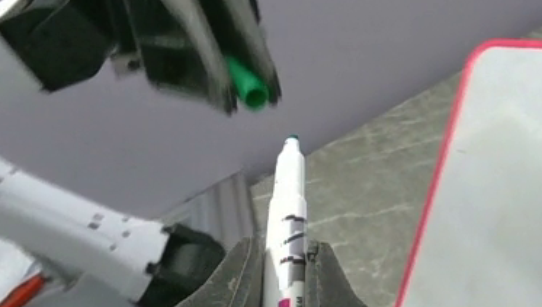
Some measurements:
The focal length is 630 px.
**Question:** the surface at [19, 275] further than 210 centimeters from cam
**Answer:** nope

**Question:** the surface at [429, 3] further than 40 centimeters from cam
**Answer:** yep

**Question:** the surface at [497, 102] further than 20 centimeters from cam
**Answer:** yep

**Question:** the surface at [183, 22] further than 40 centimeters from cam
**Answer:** nope

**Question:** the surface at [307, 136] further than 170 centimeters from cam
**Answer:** nope

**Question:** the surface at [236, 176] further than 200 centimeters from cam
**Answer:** nope

